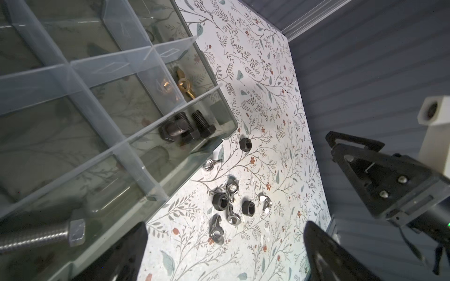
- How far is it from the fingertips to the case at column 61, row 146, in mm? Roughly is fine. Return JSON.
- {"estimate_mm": 161}
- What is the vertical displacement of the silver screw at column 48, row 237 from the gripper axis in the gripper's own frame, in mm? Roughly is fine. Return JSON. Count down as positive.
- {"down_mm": 23}
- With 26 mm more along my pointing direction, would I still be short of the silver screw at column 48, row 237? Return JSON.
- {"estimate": false}
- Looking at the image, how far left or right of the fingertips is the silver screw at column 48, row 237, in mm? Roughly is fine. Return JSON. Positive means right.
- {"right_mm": -129}
